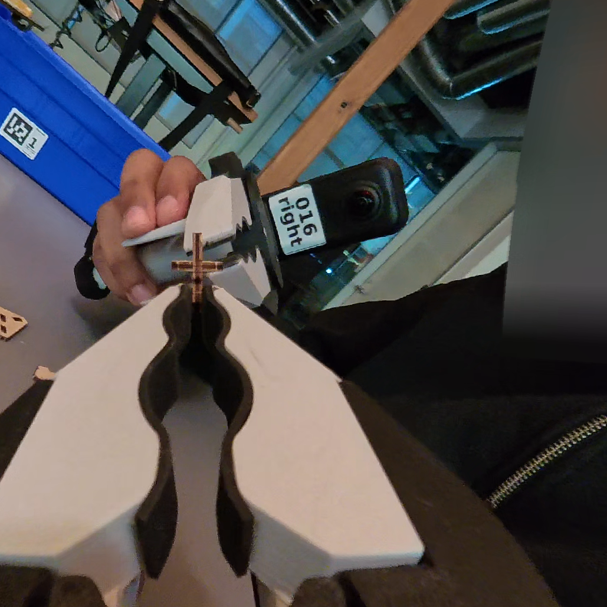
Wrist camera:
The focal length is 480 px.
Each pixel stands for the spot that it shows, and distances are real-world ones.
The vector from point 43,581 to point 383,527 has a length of 4.7 centimeters.
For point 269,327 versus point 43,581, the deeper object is point 269,327.
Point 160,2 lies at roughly 147.4 centimeters from the camera.
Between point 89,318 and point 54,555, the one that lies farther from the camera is point 89,318.
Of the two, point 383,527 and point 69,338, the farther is point 69,338.
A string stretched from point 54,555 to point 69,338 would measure 24.1 centimeters.
